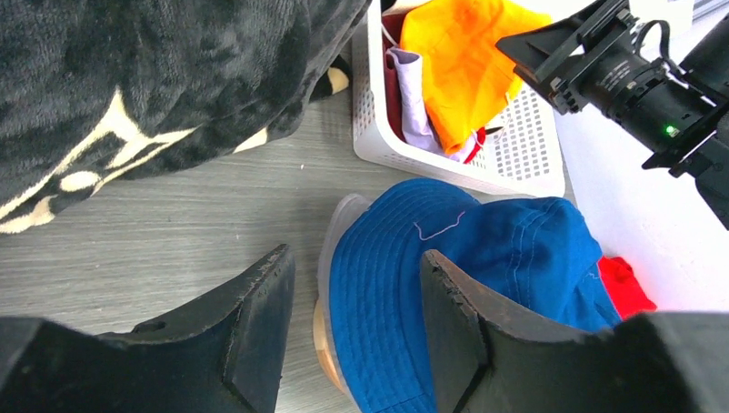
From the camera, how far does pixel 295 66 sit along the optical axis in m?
0.245

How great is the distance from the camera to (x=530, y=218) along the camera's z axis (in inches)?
9.73

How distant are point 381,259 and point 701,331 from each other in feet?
0.819

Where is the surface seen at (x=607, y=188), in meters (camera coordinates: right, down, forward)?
(0.492, -0.036, 0.793)

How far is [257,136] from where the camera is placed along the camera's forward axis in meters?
0.375

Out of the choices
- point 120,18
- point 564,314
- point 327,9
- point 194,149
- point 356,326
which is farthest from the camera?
point 194,149

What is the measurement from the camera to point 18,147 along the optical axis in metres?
0.163

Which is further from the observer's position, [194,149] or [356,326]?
[194,149]

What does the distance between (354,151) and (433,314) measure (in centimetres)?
38.7

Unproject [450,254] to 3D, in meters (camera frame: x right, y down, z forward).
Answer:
(0.057, 0.032, 0.260)

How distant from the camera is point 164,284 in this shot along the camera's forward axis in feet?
1.099

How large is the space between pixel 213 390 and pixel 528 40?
0.450 metres

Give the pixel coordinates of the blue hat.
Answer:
(504,253)

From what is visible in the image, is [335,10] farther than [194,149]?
No

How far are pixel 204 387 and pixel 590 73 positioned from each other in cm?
44.2

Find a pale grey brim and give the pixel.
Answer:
[339,227]

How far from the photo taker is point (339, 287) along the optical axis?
0.284 m

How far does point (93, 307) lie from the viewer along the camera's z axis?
0.301 m

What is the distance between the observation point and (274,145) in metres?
0.434
